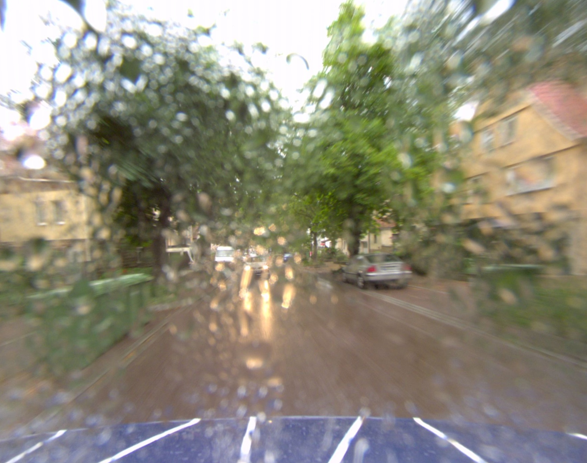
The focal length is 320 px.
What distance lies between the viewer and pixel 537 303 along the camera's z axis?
7059 mm

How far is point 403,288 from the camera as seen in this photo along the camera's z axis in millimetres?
12950

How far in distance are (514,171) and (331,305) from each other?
13.2m

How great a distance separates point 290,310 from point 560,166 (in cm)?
1331

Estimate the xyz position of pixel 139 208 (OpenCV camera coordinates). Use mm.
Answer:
(-5445, -812, 10648)

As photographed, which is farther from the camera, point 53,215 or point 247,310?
point 53,215

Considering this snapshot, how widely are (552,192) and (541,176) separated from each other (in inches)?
43.5

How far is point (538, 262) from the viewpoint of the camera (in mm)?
19382

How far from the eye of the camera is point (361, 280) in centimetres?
1292

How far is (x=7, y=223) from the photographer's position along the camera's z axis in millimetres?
16454

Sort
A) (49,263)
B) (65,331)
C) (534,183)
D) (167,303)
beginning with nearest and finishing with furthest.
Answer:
(65,331) → (167,303) → (49,263) → (534,183)

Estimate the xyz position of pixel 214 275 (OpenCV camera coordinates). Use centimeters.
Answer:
(-496, 273, 1905)

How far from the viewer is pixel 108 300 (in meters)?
4.55

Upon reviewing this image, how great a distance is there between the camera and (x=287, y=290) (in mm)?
13803

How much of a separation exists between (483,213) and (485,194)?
1.30 meters

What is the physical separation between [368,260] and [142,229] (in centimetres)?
858

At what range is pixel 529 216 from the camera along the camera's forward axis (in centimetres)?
1412

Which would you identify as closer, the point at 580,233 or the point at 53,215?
the point at 580,233

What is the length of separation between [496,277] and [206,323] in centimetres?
623

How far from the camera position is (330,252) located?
1643 inches

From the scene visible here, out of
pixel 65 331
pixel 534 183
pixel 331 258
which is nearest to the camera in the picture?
pixel 65 331

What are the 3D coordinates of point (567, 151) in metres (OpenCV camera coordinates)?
(10.76, -3.09, 14.56)

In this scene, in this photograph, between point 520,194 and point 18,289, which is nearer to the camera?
point 18,289
